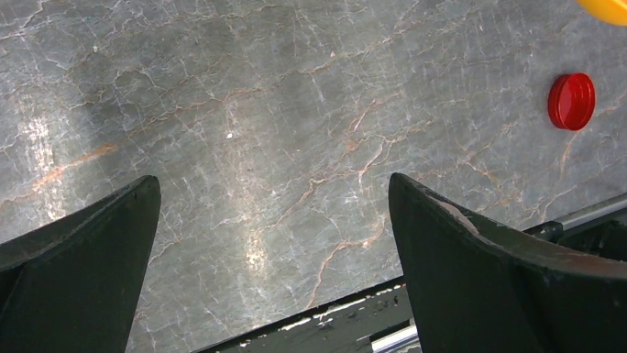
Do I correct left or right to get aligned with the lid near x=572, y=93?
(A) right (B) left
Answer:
A
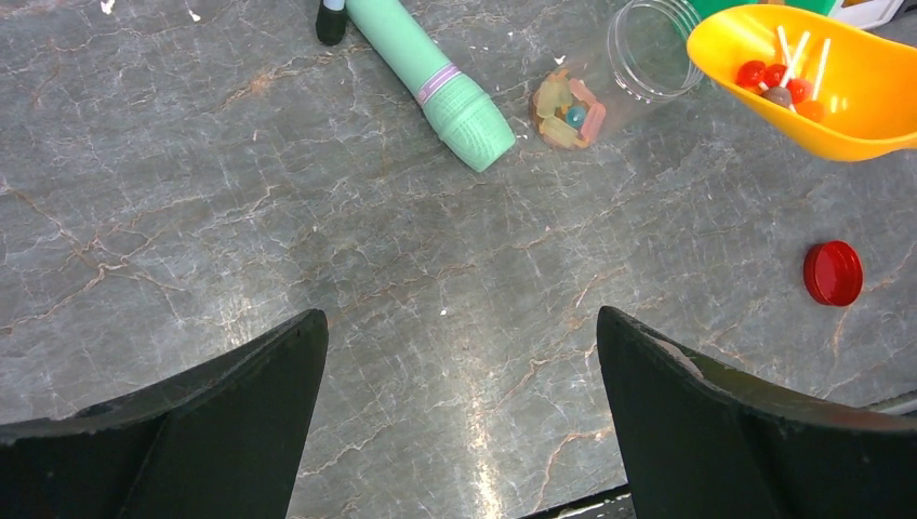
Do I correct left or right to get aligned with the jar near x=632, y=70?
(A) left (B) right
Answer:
B
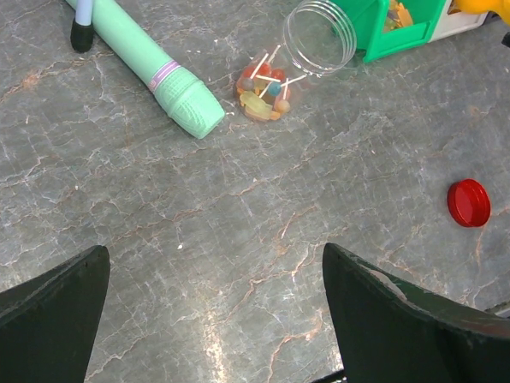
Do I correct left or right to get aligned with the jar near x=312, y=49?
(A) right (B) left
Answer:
A
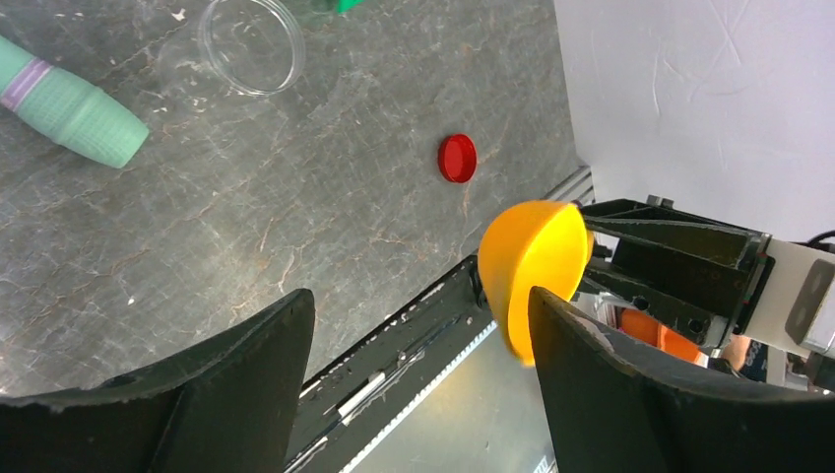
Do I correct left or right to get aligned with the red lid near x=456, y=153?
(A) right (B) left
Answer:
A
